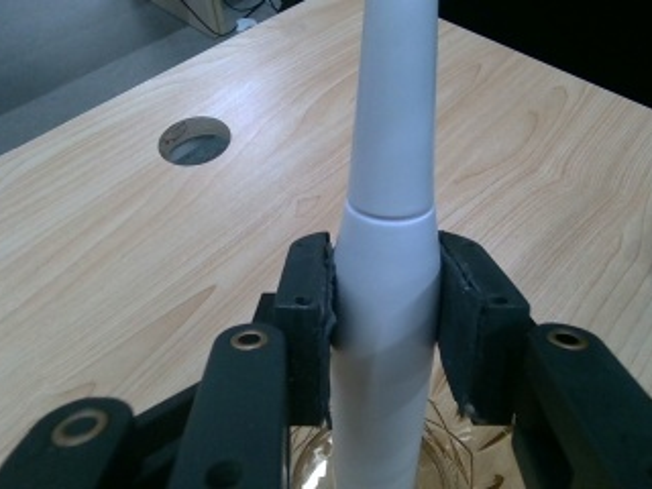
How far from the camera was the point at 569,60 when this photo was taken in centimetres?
108.1

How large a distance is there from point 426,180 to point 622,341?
0.634ft

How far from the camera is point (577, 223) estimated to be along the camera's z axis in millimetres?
258

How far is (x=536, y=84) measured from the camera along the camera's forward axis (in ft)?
1.103

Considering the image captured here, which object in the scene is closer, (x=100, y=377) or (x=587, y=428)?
(x=587, y=428)

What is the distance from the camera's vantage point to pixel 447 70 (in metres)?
0.348

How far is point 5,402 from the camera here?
8.12 inches

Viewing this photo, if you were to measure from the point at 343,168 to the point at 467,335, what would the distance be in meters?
0.220

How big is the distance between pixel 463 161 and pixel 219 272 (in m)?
0.170

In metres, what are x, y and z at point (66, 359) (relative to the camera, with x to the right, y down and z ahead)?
(-0.127, 0.056, 0.217)

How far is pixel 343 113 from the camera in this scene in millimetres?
320

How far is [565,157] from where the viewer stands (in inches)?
11.39

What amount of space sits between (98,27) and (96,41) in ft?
0.295

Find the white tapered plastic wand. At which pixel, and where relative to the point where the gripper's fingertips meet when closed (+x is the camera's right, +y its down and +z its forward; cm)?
[386,253], offset (-0.1, -0.6, -2.7)

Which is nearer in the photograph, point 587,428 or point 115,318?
point 587,428

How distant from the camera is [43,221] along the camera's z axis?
268 millimetres

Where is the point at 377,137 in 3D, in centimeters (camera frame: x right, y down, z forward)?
(1.0, -2.0, 8.1)

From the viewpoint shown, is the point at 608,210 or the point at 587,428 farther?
the point at 608,210
